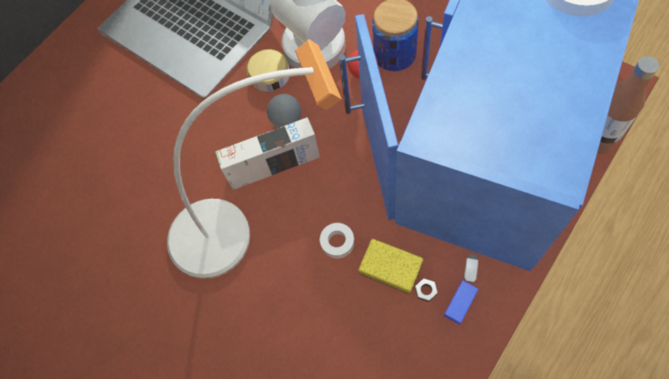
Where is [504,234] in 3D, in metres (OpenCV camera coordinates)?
(0.263, 0.070, 0.909)

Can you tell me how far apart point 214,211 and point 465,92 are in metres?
0.506

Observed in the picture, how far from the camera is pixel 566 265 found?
6.082ft

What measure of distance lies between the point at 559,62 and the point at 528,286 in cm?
37.6

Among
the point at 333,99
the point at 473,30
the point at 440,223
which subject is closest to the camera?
the point at 333,99

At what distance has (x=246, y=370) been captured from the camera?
973 millimetres

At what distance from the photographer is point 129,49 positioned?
1257mm

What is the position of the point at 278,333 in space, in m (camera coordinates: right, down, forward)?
(-0.095, 0.243, 0.994)

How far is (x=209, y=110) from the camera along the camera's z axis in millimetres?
1190

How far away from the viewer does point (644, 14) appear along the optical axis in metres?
2.220

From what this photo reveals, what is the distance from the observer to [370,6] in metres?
1.265

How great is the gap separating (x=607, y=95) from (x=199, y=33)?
0.825 meters

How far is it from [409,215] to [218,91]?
0.418m

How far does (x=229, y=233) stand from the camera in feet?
3.467

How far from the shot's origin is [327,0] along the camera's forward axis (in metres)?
1.083

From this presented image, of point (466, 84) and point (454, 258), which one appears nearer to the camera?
point (466, 84)

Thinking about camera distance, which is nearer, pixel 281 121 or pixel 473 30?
pixel 473 30
